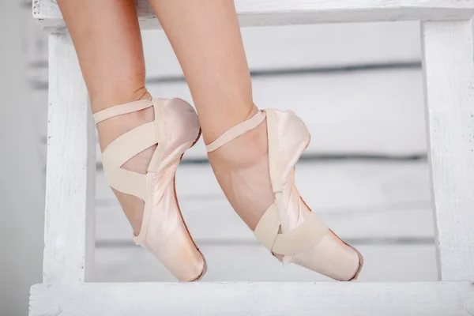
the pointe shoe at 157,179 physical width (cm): 7.5
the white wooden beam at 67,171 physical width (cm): 5.4
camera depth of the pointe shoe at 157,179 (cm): 83.9
